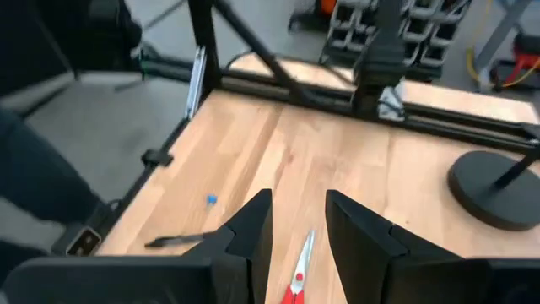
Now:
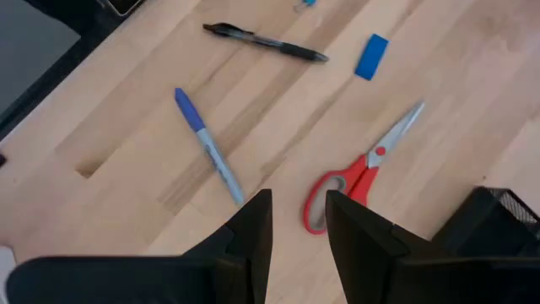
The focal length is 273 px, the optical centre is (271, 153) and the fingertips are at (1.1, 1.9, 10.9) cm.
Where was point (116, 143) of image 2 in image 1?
out of view
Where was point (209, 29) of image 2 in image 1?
[149, 245]
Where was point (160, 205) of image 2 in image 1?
out of view
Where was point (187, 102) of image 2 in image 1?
out of view
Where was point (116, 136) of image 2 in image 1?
out of view
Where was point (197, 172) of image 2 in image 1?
out of view
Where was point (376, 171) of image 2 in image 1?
[303, 295]
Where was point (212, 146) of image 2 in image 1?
out of view
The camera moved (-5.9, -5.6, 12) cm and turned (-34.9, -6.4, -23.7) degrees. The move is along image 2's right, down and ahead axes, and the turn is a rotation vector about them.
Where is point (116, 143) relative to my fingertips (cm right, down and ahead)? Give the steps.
In image 1: out of view, so can't triangulate
Depth ≈ 28.9 cm
Right of the camera = (x - centre x) × depth / focal length = (116 - 271) × 28.9 / 273 = -16.4 cm
Down from the camera = (y - centre y) × depth / focal length = (143 - 153) × 28.9 / 273 = -1.1 cm
From the fingertips = (right, down, depth) - fingertips = (-16.4, -1.1, 28.9) - (1.1, 1.9, 10.9) = (-17.5, -3.0, 18.0) cm
Between the fingers? no
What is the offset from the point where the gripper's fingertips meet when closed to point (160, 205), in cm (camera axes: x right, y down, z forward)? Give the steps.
In image 1: out of view, so can't triangulate
Depth ≈ 28.8 cm
Right of the camera = (x - centre x) × depth / focal length = (160 - 271) × 28.8 / 273 = -11.7 cm
Down from the camera = (y - centre y) × depth / focal length = (205 - 153) × 28.8 / 273 = 5.5 cm
From the fingertips = (right, down, depth) - fingertips = (-11.7, 5.5, 28.8) - (1.1, 1.9, 10.9) = (-12.8, 3.6, 17.9) cm
Between the fingers? no
